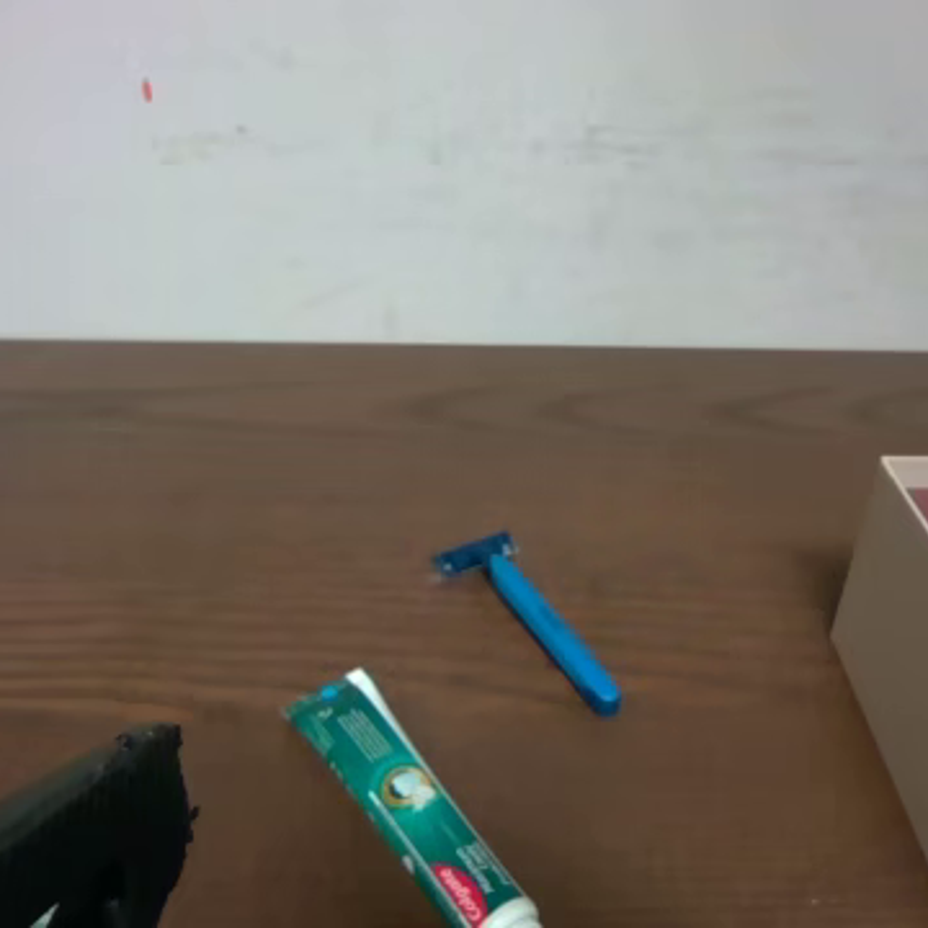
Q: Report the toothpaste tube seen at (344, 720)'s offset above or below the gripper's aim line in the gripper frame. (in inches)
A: 5.5 down
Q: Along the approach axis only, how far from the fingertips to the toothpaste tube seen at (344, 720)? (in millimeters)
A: 157
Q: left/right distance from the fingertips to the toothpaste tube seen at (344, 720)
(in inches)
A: 3.1 left
